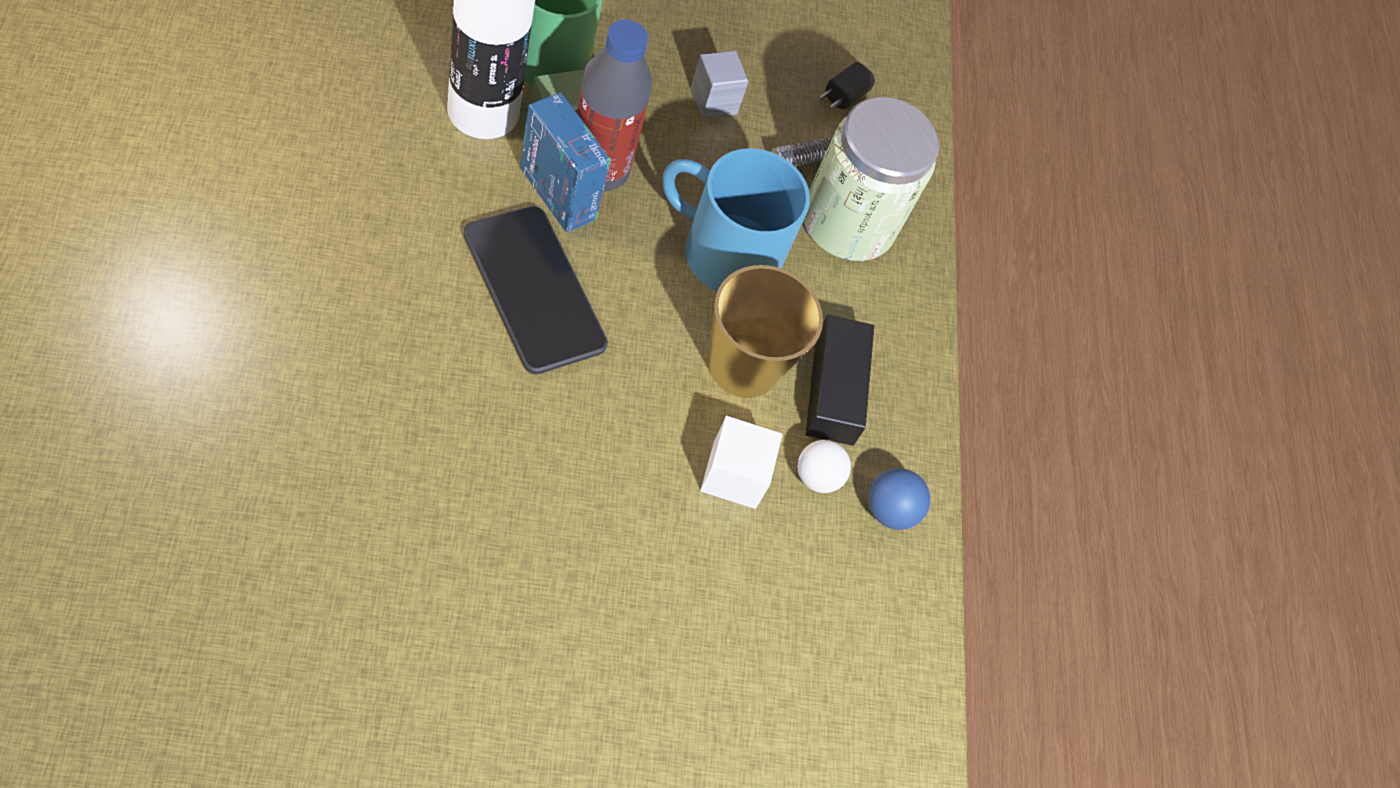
range to the phone at column 535, row 289 (inches) = 42
depth at the bottle at column 617, row 97 (inches) = 41
lens-to-mug at column 746, row 200 distance (inches) = 45
